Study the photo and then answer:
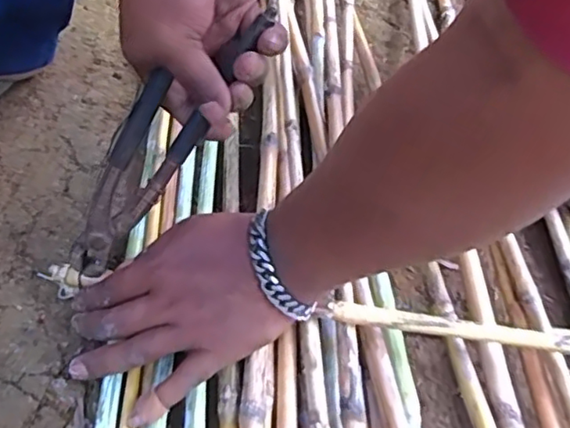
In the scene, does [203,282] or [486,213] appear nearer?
[486,213]

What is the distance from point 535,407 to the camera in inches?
19.51

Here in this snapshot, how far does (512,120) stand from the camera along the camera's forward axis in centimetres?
21.8

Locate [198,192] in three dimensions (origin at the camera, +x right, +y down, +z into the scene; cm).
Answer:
(-7.6, -1.9, 50.8)

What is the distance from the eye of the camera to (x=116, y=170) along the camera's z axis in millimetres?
391

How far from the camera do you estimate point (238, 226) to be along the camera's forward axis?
0.400 m

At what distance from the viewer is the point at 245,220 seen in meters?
0.402

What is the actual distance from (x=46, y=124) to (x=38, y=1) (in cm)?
13.0

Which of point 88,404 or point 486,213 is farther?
point 88,404

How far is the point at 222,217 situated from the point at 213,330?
0.242 feet

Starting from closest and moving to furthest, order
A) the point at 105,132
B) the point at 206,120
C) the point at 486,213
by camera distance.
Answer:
the point at 486,213
the point at 206,120
the point at 105,132

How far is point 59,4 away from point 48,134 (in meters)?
0.128

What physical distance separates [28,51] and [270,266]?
0.299m

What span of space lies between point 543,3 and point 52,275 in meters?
0.357

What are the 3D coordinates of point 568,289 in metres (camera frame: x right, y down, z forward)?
(0.236, 0.062, 0.573)

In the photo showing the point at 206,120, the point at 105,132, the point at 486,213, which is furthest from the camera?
the point at 105,132

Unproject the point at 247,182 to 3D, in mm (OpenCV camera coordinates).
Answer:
(-37, -29, 541)

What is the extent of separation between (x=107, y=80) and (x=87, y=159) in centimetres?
11.7

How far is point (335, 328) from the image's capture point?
0.450 meters

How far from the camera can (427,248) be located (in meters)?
0.307

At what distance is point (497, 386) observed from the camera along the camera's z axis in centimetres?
47.3

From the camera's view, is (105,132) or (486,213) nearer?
(486,213)

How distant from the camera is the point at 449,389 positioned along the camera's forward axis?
0.498 m
